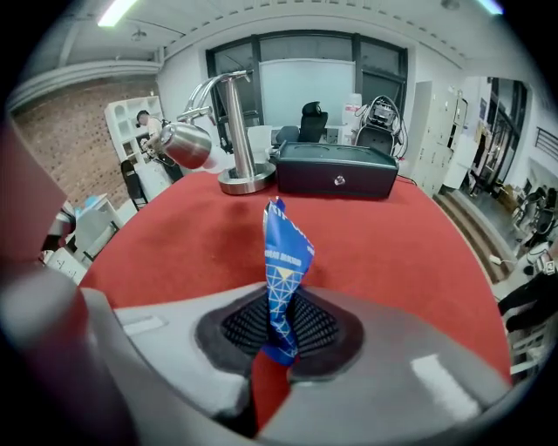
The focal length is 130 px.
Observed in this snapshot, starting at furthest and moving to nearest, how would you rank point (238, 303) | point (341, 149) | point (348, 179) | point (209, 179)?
point (209, 179)
point (341, 149)
point (348, 179)
point (238, 303)

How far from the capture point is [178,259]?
160mm

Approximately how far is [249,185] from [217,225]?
11.0 centimetres

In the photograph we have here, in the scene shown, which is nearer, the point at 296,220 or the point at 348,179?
the point at 296,220

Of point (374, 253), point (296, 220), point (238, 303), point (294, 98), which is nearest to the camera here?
point (238, 303)

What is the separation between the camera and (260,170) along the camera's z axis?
0.332 m

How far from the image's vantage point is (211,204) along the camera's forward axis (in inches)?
10.38

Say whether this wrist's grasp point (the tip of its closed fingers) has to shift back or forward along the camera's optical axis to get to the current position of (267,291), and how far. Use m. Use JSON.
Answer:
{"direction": "back", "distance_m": 0.019}

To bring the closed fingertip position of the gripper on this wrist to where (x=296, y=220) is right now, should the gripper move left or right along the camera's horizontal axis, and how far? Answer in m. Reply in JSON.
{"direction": "right", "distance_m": 0.030}

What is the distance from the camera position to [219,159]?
188 millimetres

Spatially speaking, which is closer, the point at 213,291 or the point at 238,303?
the point at 238,303

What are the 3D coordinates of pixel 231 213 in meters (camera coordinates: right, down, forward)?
(-0.093, -0.012, 0.232)

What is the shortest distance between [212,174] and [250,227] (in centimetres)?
32.8

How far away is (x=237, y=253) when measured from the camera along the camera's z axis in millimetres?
165

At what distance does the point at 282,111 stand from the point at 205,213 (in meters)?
2.575

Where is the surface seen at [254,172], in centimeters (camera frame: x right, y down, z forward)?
(-6.8, -11.6, 30.3)

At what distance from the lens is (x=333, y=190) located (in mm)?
250

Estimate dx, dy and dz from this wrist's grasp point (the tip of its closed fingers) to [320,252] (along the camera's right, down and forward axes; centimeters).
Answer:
(5.4, -1.3, 5.2)

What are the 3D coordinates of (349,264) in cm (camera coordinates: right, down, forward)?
(7.9, 5.2, 14.1)

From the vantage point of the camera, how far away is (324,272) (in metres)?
0.138

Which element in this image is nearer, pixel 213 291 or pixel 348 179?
pixel 213 291

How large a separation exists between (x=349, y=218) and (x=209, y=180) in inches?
15.40

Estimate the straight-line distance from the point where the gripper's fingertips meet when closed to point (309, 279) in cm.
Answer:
4.6

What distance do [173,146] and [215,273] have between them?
0.520 ft

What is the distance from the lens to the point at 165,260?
6.20 inches

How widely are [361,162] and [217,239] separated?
0.931 ft

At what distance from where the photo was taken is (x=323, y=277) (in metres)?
0.133
